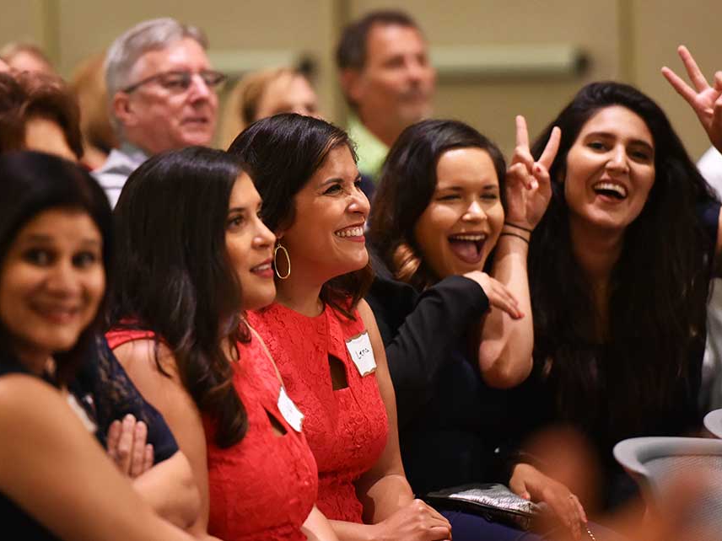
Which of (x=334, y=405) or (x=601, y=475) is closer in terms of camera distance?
(x=334, y=405)

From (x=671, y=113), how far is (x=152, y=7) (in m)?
2.59

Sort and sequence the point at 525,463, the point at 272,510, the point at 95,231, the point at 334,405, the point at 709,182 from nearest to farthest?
the point at 95,231 < the point at 272,510 < the point at 334,405 < the point at 525,463 < the point at 709,182

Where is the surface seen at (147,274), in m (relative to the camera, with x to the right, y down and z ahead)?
(-0.34, 0.01, 3.95)

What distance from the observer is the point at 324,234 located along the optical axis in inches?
191

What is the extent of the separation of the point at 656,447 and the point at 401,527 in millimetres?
561

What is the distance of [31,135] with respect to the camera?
18.8 ft

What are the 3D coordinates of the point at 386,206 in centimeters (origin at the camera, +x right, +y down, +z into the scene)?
(6, -15, 603)

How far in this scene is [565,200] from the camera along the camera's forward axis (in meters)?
6.41

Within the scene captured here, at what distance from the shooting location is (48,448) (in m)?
2.86

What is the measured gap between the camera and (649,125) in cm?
638

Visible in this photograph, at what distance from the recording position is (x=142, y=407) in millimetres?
3548

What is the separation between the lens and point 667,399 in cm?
610

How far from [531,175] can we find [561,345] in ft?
1.39

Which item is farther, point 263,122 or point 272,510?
point 263,122

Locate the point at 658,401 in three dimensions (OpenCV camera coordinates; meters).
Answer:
(0.72, 0.32, 6.05)

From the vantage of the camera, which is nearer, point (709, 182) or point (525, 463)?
point (525, 463)

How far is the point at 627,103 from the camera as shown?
251 inches

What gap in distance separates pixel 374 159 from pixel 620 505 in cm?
404

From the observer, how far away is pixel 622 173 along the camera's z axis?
246 inches

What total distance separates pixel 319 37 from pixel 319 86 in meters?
0.24

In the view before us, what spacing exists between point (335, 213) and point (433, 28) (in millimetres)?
7374

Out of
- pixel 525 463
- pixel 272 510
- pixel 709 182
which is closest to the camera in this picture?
pixel 272 510
